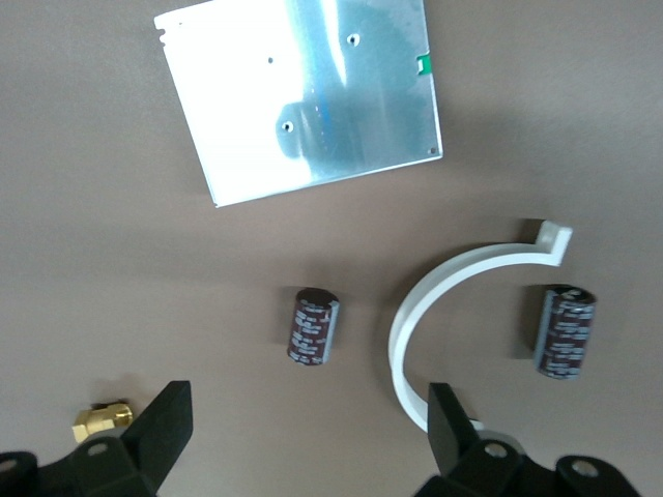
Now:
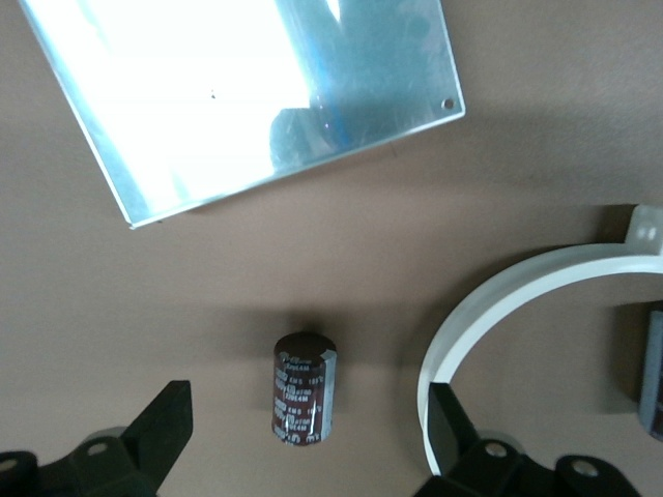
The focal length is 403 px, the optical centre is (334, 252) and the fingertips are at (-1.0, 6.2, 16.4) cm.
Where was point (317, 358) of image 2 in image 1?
[326, 305]
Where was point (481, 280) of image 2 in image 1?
[441, 261]
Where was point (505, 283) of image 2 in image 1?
[455, 264]
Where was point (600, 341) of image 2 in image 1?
[513, 308]
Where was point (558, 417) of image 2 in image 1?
[483, 359]
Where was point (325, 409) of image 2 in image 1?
[328, 341]
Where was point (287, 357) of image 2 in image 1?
[306, 303]
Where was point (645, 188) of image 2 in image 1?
[551, 210]
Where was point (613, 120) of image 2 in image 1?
[536, 164]
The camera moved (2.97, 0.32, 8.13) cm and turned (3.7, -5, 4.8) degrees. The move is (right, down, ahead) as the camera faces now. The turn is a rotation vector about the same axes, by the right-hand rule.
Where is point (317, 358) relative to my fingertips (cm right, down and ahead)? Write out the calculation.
Same point in image 1: (326, 305)
Lens distortion: small
With the camera's turn undone = (326, 305) rotated by (-3.7, 5, -4.8) degrees = (367, 331)
Shift in x = 367 - 317 = 50 px
Pixels from centre = 367 - 334 = 33 px
Depth = (focal length * move right - pixels from centre * move ahead) / shift = (403 * 2.97 - 33 * 8.13) / 50 = (1196.91 - 268.29) / 50 = 928.62 / 50 = 18.6 cm
Right of the camera = (x - centre x) * depth / focal length = (317 - 334) * 18.6 / 403 = -0.8 cm
Down from the camera = (y - centre y) * depth / focal length = (358 - 252) * 18.6 / 403 = 4.9 cm
From the fingertips = (right, down, depth) - fingertips = (-0.8, 4.9, 18.6) - (-1.0, 6.2, 16.4) = (0.2, -1.3, 2.2) cm
Between the fingers? no
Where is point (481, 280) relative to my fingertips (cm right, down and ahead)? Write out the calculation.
Same point in image 1: (441, 261)
Lens distortion: small
With the camera's turn undone = (441, 261) rotated by (-3.7, 5, -4.8) degrees = (481, 277)
Shift in y = 277 - 280 = -3 px, too small to triangulate
Depth by eye: about 19.2 cm
Right of the camera = (x - centre x) * depth / focal length = (481 - 334) * 19.2 / 403 = 7.0 cm
Down from the camera = (y - centre y) * depth / focal length = (280 - 252) * 19.2 / 403 = 1.3 cm
From the fingertips = (right, down, depth) - fingertips = (7.0, 1.3, 19.2) - (-1.0, 6.2, 16.4) = (8.0, -4.9, 2.8) cm
Between the fingers? no
